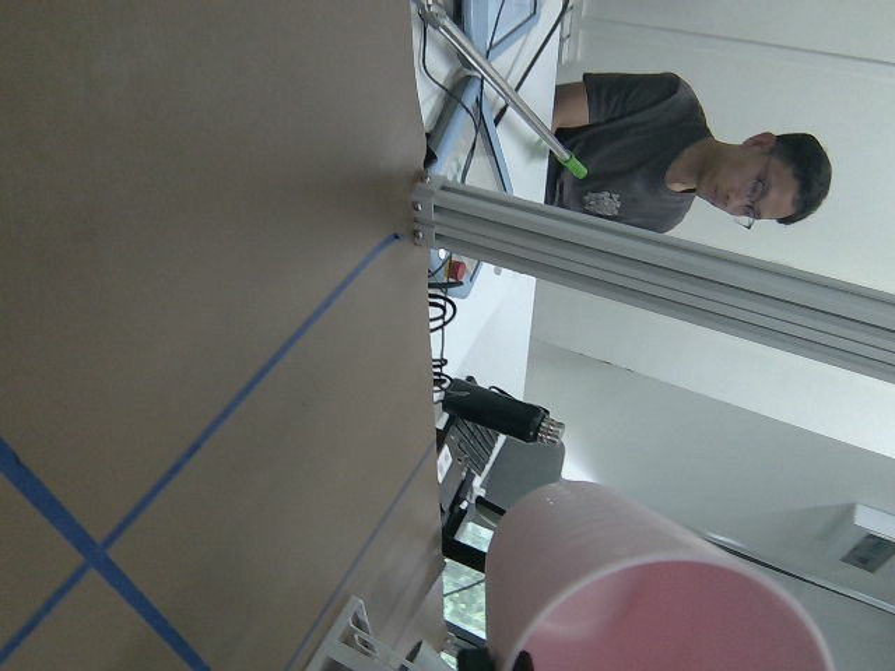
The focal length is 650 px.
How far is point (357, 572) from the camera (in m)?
0.793
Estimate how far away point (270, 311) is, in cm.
45.7
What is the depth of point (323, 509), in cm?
64.4
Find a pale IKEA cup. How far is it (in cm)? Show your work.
Position in the image: (597, 544)
Edges: (485, 575), (764, 575)
Size in pixels = 764 - 485 = 279 px
Real size: about 8.0 cm
Depth = focal length * real size / size in pixels = 650 * 8.0 / 279 = 18.6 cm
